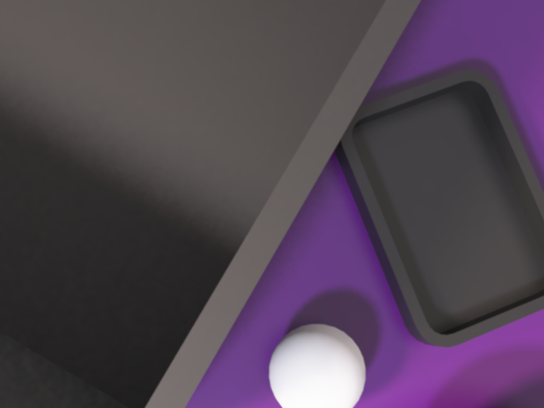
Need depth of the tray near column 454, row 209 from the camera.
46 centimetres
Distance of the ball near column 317, row 373 from the lens?
38 centimetres
Point column 314, row 347 closer than 20 centimetres to the lens? Answer yes or no.
no
How far from the ball near column 317, row 373 is point column 205, row 297?
9 centimetres
How far from the camera would you say point column 322, row 282 is?
45 centimetres
How far is point column 205, row 297 from me, looking through this camera?
44 centimetres
what depth is point column 491, row 264 at
46 centimetres
Is point column 346, row 276 more than 26 centimetres from where the picture was taken? Answer yes or no.
yes
